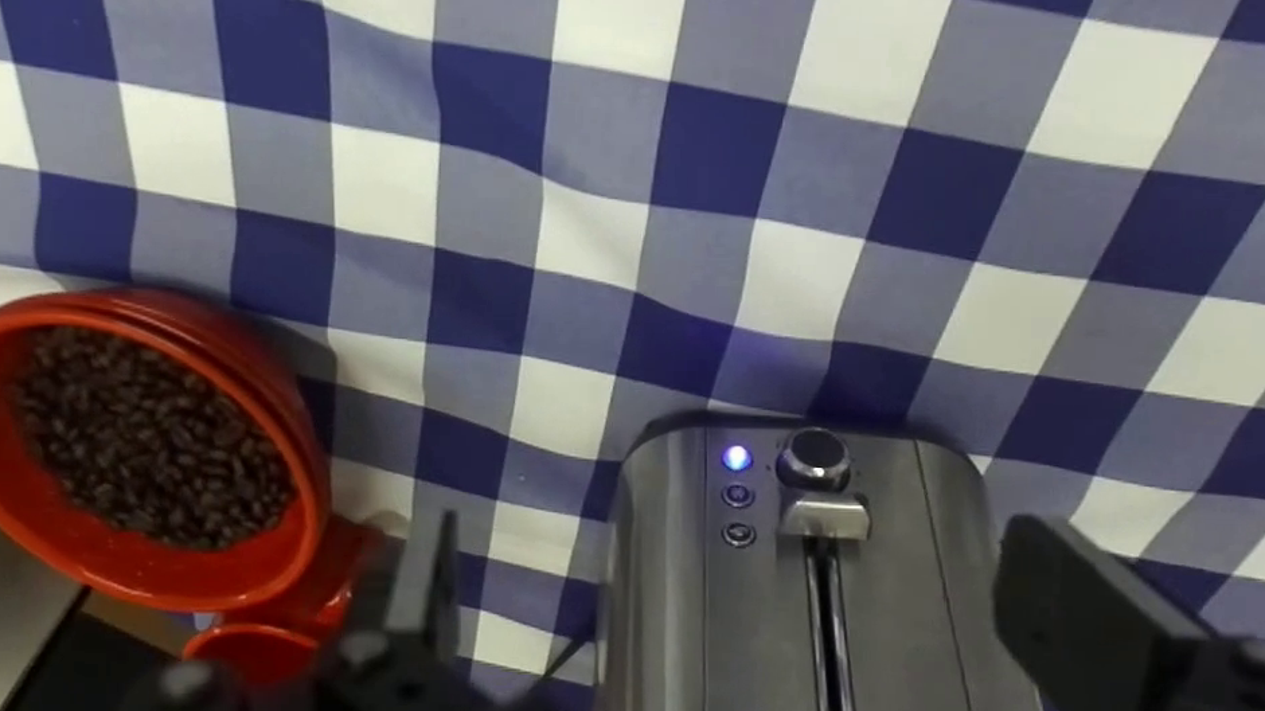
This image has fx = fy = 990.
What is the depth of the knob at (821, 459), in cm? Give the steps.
Actual size ≈ 2.6 cm
Opposite edges: (778, 454), (850, 463)
Apparent size = sqrt((850 - 778)^2 + (463 - 454)^2) = 73 px
Depth = focal length * actual size / apparent size = 990 * 2.6 / 73 = 35.3 cm
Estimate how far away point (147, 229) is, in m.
0.395
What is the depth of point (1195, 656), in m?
0.119
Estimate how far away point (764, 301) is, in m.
0.374
